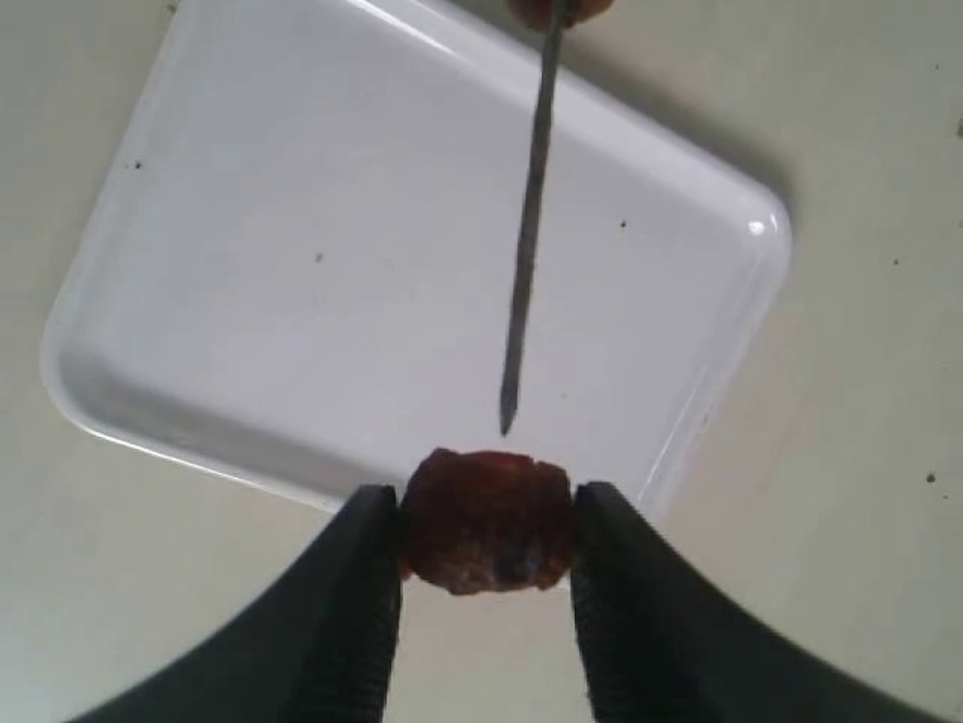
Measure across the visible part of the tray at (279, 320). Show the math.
True span ~ 26.2 cm
Edge pixels: (118, 154), (711, 401)
Span in pixels = sqrt((711 - 118)**2 + (401 - 154)**2) = 642 px
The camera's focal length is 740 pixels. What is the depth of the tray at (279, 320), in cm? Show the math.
Distance = focal length * true span / span in pixels = 740 * 26.2 / 642 = 30.2 cm
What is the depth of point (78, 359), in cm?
27.1
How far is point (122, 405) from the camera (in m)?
0.279
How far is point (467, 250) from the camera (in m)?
0.300
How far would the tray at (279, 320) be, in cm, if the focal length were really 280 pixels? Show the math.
Distance = focal length * true span / span in pixels = 280 * 26.2 / 642 = 11.4 cm
